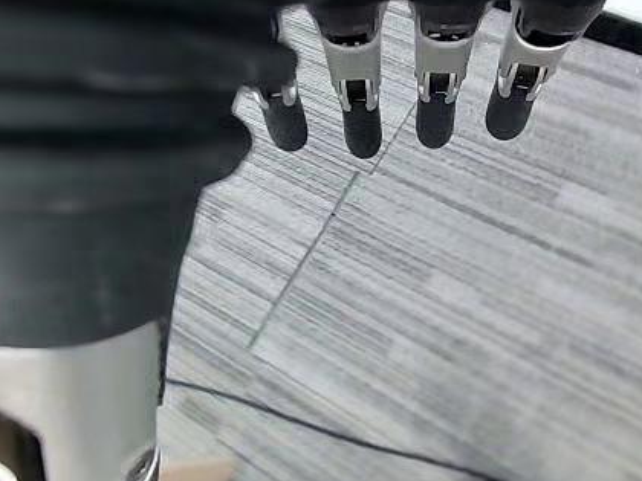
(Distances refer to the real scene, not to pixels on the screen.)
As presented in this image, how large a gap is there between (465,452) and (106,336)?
1.997 ft

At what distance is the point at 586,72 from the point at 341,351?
0.546 meters

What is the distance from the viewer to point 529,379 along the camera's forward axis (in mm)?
593

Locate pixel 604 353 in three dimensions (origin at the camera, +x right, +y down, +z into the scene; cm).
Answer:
(35.1, 14.0, 58.5)

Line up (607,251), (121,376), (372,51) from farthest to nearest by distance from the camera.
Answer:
1. (607,251)
2. (372,51)
3. (121,376)

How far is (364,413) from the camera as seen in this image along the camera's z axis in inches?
24.41

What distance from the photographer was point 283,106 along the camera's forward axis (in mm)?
164

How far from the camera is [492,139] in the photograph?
707mm

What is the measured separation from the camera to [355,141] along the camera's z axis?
0.676 feet

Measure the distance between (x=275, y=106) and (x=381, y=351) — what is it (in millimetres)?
528

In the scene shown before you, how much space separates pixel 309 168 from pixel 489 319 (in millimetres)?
347

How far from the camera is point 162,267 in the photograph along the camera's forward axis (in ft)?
0.208

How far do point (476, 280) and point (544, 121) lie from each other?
262mm

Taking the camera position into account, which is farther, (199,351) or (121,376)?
(199,351)

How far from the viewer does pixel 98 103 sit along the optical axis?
48 millimetres

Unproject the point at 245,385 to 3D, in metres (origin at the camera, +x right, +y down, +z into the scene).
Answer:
(-0.103, 0.199, 0.664)

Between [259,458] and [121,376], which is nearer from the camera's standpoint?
[121,376]

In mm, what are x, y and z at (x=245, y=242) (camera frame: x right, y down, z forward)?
(-115, 2, 737)

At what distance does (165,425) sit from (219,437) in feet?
0.262

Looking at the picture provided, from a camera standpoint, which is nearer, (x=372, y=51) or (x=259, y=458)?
(x=372, y=51)

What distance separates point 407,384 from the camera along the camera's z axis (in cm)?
62.1

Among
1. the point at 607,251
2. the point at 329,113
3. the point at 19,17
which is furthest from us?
the point at 329,113

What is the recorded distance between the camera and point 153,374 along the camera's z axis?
8.7cm
